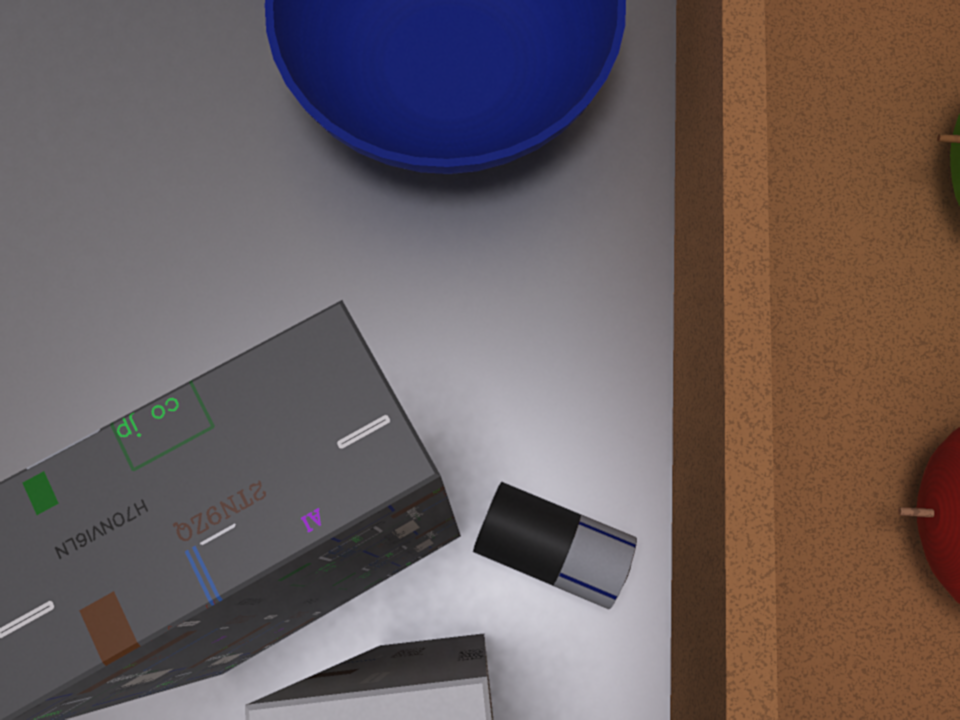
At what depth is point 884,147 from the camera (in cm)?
36.2

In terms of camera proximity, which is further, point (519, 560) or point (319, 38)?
point (319, 38)

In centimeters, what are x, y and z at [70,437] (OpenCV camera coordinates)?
(-15.0, 2.8, 33.9)

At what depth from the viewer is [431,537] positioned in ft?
0.886

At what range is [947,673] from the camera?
313mm

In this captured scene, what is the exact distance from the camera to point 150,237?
358 millimetres

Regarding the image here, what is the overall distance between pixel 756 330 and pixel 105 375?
0.232m

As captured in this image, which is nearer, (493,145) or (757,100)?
(757,100)

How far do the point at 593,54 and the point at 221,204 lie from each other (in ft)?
0.505

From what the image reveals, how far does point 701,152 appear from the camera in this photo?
315 mm

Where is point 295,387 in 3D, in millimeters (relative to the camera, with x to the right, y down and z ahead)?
(-34, 5, 171)

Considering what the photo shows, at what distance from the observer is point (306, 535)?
0.164m

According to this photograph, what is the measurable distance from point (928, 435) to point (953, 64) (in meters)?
0.153

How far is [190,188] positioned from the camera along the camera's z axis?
363 millimetres

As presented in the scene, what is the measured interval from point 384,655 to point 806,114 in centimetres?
26.3

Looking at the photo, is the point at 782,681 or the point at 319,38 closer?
the point at 782,681

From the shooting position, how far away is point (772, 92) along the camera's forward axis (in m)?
0.368
